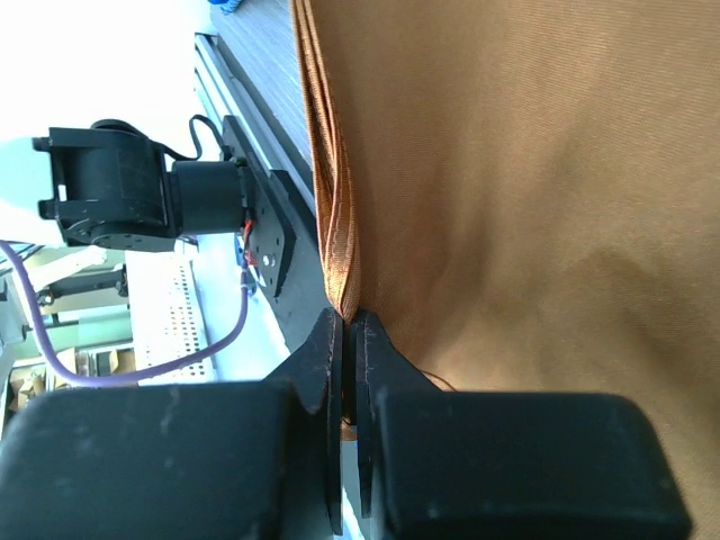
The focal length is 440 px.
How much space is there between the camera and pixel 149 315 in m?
0.74

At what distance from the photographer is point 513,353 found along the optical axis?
15.3 cm

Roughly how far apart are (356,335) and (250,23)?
0.34m

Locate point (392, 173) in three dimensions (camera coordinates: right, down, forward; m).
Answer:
(0.012, -0.037, 0.170)

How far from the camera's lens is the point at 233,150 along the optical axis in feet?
1.36

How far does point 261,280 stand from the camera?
0.38 m

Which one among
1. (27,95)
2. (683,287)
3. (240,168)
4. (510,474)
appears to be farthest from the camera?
(27,95)

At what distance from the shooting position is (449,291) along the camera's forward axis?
17.2cm

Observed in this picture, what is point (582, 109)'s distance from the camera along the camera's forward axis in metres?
0.12

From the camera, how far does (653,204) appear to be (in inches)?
4.19

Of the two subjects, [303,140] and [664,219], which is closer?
[664,219]

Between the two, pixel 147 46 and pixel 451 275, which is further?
pixel 147 46

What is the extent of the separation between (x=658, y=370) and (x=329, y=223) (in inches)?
3.94

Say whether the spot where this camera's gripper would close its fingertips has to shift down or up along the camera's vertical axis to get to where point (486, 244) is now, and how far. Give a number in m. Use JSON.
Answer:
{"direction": "up", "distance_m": 0.027}

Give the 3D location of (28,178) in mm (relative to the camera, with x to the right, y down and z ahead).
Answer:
(-218, -60, 286)

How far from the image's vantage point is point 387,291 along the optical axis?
0.549 ft

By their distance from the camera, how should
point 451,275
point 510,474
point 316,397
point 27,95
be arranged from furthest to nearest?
point 27,95 > point 451,275 > point 316,397 > point 510,474

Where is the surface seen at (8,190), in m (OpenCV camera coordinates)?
(-0.226, -0.050, 0.278)

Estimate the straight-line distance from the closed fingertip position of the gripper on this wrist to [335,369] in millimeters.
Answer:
49

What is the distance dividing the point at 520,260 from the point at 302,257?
189 millimetres

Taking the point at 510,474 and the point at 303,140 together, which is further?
the point at 303,140

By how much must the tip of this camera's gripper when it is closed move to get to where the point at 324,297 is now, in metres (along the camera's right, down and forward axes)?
(-0.021, 0.000, 0.133)

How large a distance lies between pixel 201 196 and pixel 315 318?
5.68 inches

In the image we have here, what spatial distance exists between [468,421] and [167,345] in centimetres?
74.1

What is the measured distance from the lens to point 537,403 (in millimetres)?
34

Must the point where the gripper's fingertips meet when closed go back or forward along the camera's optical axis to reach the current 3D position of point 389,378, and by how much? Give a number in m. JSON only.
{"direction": "back", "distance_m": 0.062}

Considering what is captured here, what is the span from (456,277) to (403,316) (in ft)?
0.08
